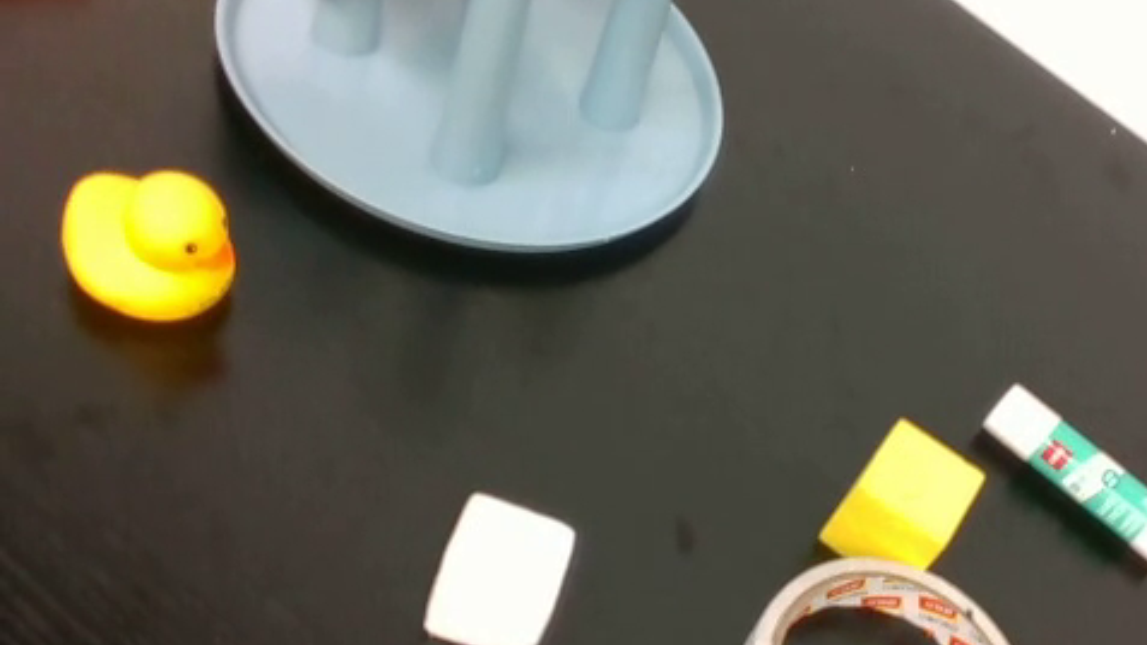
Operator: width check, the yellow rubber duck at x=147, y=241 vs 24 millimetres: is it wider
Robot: yes
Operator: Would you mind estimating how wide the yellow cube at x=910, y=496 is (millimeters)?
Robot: 36
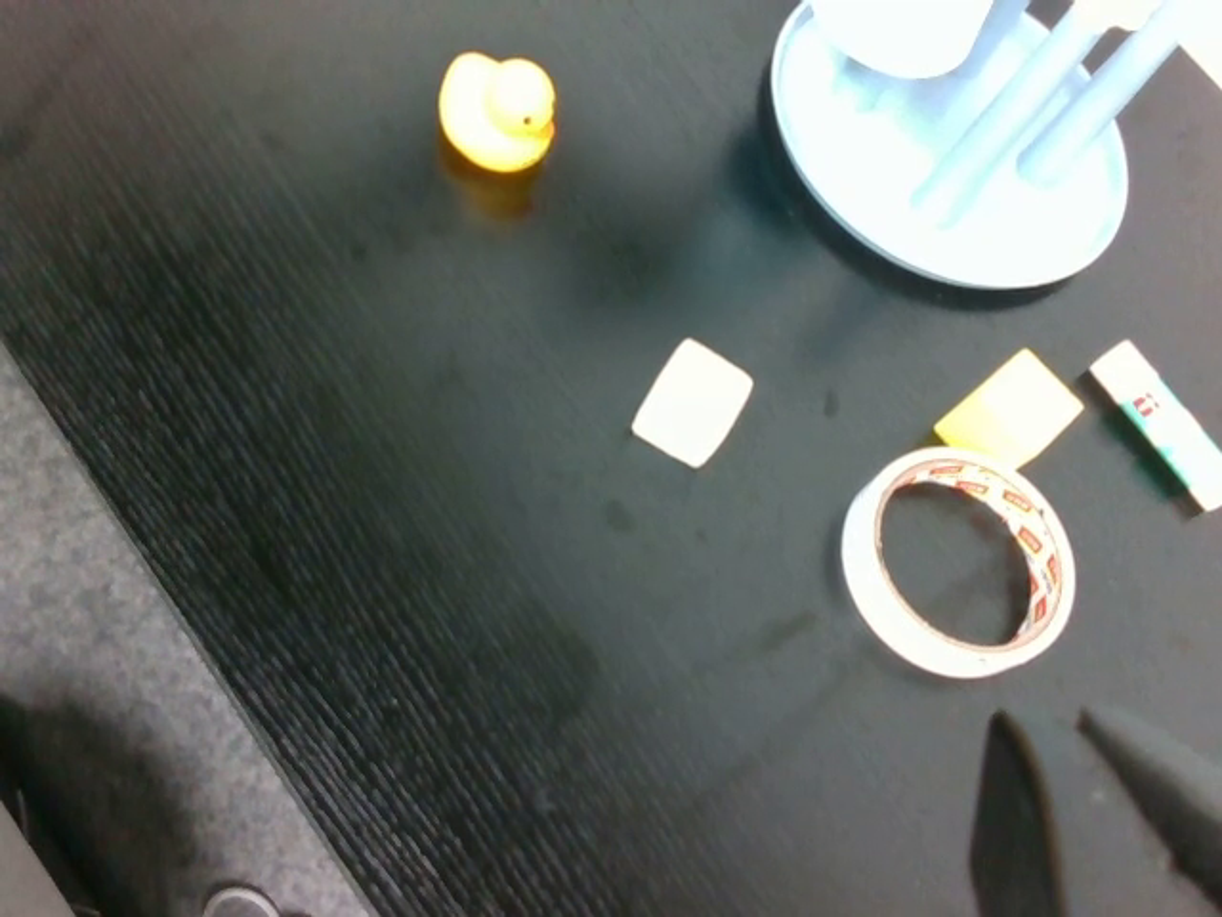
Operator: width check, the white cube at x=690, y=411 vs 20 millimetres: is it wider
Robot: yes
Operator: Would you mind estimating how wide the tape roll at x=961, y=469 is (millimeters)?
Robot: 92
